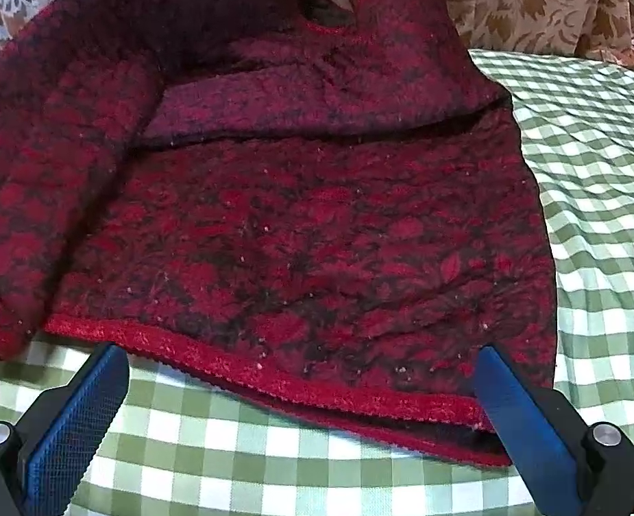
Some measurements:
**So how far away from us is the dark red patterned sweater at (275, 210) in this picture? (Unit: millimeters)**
276 mm

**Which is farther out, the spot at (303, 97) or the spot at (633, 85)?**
The spot at (633, 85)

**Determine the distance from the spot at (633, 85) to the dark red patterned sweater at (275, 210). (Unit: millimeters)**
556 mm

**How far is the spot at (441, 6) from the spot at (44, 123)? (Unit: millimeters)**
418 mm

